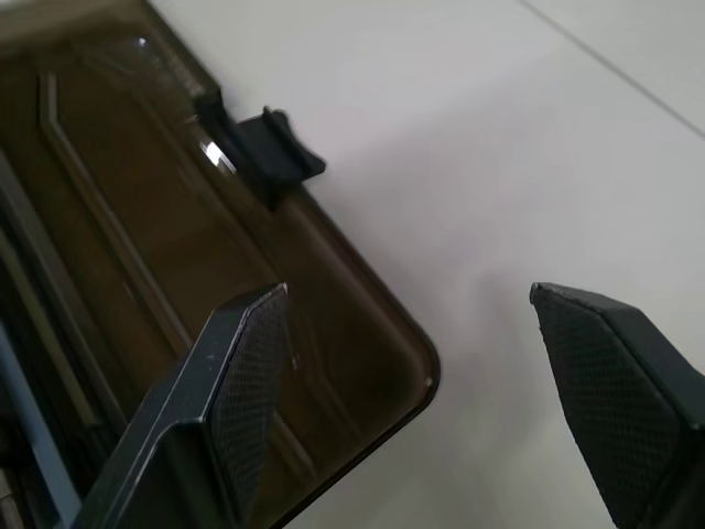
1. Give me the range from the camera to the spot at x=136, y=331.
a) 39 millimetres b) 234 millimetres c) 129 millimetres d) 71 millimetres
c)
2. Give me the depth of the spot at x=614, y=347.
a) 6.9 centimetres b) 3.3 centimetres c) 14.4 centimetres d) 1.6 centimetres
a)
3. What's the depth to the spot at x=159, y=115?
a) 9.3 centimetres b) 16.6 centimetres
b)
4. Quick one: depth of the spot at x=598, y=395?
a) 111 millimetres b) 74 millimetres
b)
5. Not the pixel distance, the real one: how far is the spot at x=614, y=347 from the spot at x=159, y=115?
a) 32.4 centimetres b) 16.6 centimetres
b)
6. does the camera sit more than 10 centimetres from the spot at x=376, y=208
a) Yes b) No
a)
